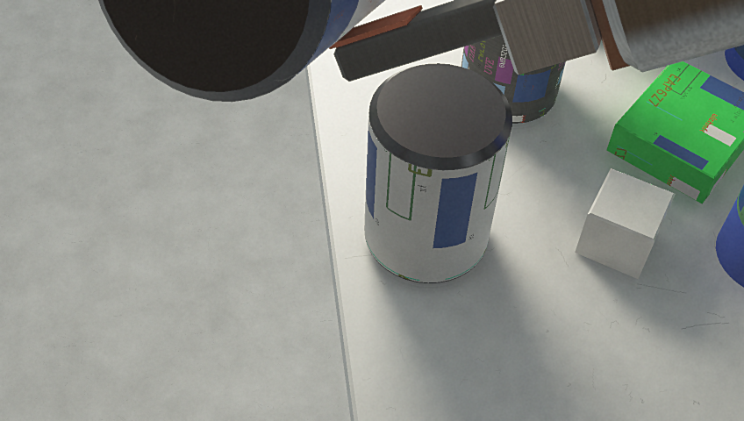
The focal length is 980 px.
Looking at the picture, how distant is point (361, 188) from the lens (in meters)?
0.61

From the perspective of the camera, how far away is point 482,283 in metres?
0.57

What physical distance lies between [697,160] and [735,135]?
3.5cm

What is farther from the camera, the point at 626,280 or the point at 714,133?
the point at 714,133

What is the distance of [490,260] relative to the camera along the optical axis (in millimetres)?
580

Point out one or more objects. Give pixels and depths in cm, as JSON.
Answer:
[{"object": "can", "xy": [433, 170], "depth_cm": 48.5}]

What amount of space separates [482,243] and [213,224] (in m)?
0.94

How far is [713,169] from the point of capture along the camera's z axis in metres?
0.59

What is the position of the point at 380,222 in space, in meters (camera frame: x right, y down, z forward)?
(0.005, 0.007, 0.541)

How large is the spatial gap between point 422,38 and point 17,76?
1.47 meters

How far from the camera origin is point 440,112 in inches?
19.71

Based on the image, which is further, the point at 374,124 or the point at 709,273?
the point at 709,273

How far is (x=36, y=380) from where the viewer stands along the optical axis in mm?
1286

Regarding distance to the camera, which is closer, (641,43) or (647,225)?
(641,43)

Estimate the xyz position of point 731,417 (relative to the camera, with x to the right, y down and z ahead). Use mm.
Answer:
(191, 110, 522)

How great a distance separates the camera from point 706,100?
0.63 m

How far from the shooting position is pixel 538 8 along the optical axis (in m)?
0.27

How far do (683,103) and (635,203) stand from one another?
0.346 feet
